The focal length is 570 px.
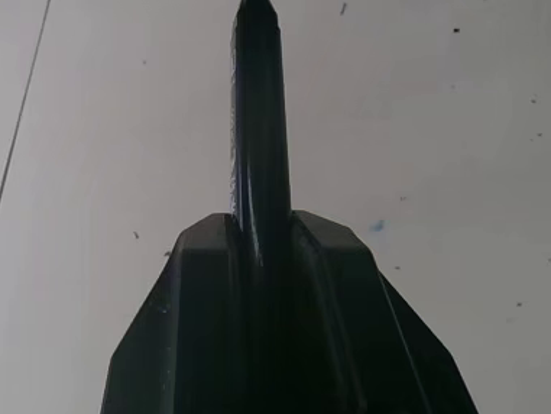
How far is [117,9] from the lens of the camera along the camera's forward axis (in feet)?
0.914

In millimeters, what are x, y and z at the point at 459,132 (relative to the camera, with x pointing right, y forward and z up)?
(50, 162, 21)

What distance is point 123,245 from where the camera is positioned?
0.202 metres

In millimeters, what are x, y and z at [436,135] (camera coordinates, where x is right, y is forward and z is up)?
(44, 165, 20)

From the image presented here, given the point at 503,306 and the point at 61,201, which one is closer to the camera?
the point at 503,306

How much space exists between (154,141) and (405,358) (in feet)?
0.559

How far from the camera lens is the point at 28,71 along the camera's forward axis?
30.0 cm

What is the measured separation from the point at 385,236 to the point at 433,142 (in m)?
0.030

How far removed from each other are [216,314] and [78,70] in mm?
239

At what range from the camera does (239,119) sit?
0.099 meters

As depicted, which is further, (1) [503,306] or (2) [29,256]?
(2) [29,256]

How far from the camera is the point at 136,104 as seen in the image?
23.5 cm

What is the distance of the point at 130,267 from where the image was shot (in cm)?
19.6

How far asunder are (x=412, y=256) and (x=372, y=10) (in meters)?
0.089

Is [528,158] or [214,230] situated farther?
[528,158]

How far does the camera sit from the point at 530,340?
133 mm

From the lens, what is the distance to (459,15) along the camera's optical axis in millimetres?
178

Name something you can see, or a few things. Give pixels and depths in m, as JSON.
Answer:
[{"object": "single black marker", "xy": [258, 99], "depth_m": 0.099}]
